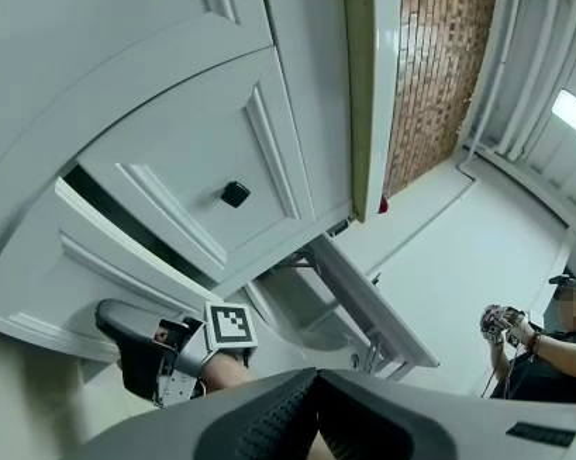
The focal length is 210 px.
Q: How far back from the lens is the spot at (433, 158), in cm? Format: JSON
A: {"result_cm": 131.6}
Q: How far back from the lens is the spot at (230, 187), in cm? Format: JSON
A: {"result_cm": 26.2}
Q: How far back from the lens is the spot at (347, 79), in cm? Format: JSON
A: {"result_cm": 24.6}
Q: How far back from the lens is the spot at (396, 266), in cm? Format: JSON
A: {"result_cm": 109.4}
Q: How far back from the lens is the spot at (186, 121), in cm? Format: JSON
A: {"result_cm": 20.2}
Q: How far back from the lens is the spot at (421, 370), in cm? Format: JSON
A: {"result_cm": 76.0}
